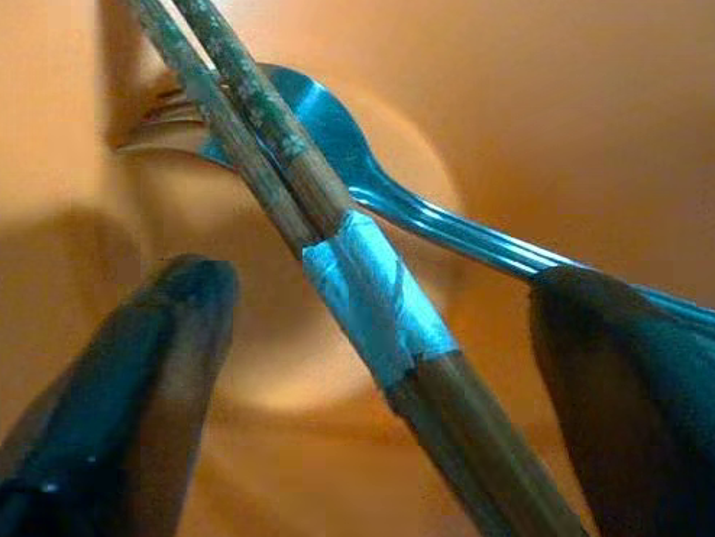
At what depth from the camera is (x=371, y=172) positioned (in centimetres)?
15.2

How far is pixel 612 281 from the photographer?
92 mm

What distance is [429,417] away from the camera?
80mm

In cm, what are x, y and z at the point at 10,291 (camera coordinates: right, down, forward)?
(-6.5, 0.4, 10.7)

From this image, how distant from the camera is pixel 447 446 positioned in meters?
0.08

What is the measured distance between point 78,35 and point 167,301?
0.07 meters

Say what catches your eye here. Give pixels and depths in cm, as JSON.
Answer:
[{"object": "metal fork", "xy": [442, 216], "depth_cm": 15.0}]

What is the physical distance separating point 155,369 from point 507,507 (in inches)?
1.80

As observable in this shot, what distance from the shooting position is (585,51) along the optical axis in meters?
0.14

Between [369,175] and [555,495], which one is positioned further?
[369,175]

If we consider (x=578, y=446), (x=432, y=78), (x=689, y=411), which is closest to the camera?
(x=689, y=411)

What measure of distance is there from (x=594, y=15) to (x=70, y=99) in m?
0.12

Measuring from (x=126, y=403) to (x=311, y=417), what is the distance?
7.3 centimetres

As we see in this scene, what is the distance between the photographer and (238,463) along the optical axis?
0.394ft

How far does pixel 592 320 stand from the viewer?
84 mm

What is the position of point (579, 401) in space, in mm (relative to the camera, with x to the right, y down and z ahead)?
(33, 19, 89)

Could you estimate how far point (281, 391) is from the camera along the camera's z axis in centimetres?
13.1
